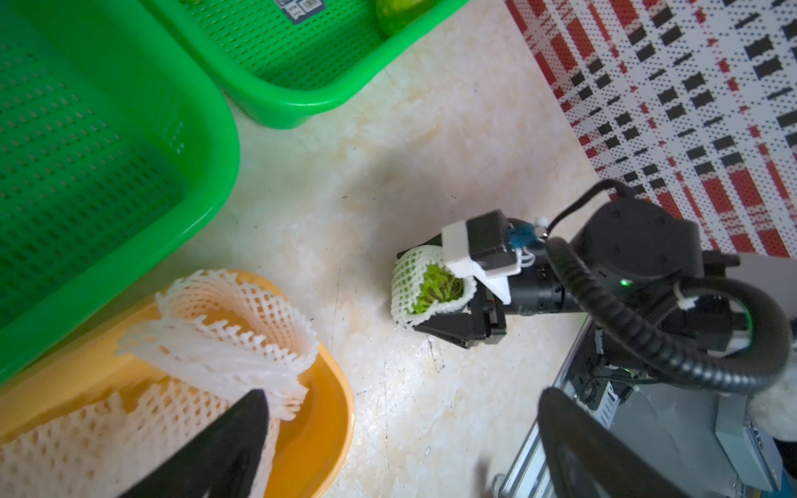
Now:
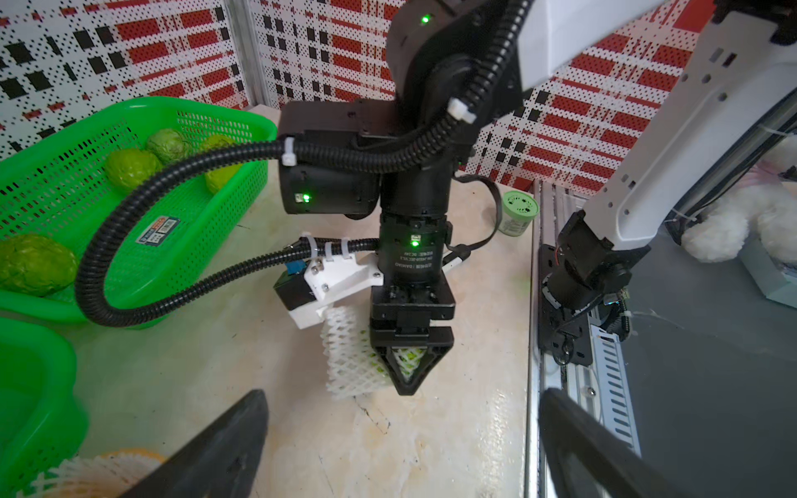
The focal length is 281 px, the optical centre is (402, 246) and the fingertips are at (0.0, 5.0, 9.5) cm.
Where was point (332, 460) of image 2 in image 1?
[392, 369]
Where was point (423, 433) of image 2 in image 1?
[464, 388]
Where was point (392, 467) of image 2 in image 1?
[433, 401]
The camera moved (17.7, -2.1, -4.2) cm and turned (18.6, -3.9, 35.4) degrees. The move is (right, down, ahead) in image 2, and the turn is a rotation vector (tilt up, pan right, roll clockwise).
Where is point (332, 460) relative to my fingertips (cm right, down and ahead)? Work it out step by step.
Same point in image 1: (392, 369)
Lens distortion: small
With the camera's turn undone = (392, 369) rotated by (-18.6, 3.9, -35.4) degrees = (532, 467)
Disparity in x = 532 − 332 = 200 px
Pixels from centre = 532 − 402 = 130 px
Depth = (focal length × move right − pixels from centre × move ahead) / disparity = (281 × 17.7 − 130 × (-4.2)) / 200 = (4973.7 − (-546)) / 200 = 5519.7 / 200 = 27.6 cm
Right of the camera ≈ -7.0 cm
Down from the camera ≈ 19.9 cm
Offset = (right, down, depth) − fingertips = (-7.0, 19.9, 27.6) − (0.0, 5.0, 9.5) = (-7.0, 14.9, 18.1) cm
Between the fingers? no
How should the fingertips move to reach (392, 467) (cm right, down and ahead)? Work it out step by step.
Same point in image 1: (433, 401)
Lens distortion: small
With the camera's turn undone = (433, 401) rotated by (-18.6, 3.9, -35.4) degrees = (604, 477)
Disparity in x = 604 − 392 = 212 px
Pixels from centre = 604 − 402 = 202 px
Depth = (focal length × move right − pixels from centre × move ahead) / disparity = (281 × 17.7 − 202 × (-4.2)) / 212 = (4973.7 − (-848.4)) / 212 = 5822.1 / 212 = 27.5 cm
Right of the camera ≈ -1.0 cm
Down from the camera ≈ 20.4 cm
Offset = (right, down, depth) − fingertips = (-1.0, 20.4, 27.5) − (0.0, 5.0, 9.5) = (-1.0, 15.4, 18.0) cm
Between the fingers? no
